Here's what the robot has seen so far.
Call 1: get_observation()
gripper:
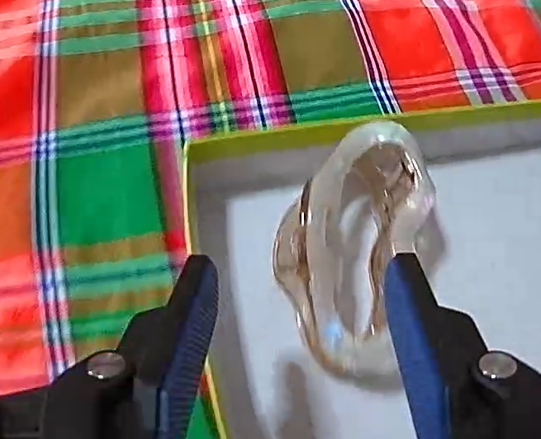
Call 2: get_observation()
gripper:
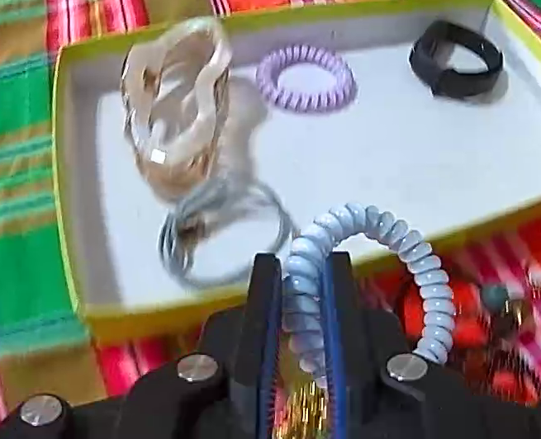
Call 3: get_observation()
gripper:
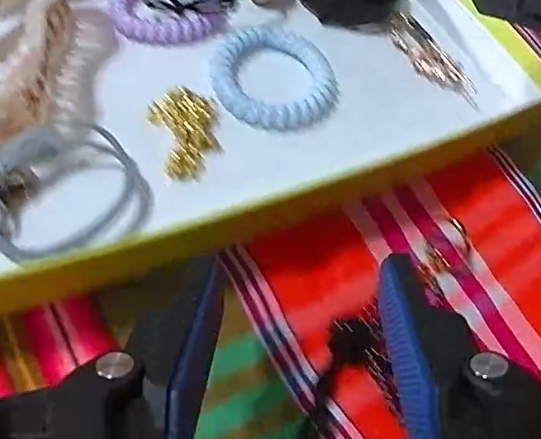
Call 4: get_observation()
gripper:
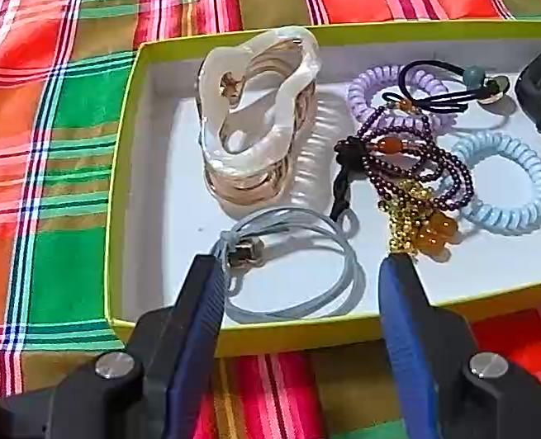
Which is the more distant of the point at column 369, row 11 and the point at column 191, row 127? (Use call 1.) I think the point at column 369, row 11.
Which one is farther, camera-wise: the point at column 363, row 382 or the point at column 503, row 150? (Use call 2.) It's the point at column 503, row 150.
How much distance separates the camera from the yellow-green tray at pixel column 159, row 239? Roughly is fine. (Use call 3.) That's 14 centimeters.
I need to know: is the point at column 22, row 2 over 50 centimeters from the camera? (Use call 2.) No
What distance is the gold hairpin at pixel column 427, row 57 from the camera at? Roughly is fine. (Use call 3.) The depth is 24 centimeters.
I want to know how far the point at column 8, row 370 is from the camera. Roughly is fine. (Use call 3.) Depth: 14 centimeters.
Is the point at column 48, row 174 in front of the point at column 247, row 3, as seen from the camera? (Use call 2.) Yes
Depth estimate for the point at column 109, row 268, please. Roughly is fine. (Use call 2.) Depth: 21 centimeters.
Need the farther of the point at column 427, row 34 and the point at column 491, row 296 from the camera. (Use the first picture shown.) The point at column 427, row 34 is more distant.
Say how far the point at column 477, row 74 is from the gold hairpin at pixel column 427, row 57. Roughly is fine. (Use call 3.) I'd say 3 centimeters.
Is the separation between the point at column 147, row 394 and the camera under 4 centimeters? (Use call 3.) No
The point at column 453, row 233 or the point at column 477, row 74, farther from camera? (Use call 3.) It would be the point at column 477, row 74.
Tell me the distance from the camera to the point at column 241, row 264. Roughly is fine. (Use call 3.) About 17 centimeters.
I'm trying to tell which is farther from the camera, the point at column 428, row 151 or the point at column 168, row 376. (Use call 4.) My answer is the point at column 428, row 151.
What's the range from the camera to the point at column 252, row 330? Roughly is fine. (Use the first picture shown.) Depth: 18 centimeters.
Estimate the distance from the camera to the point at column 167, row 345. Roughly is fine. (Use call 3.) Looks like 9 centimeters.
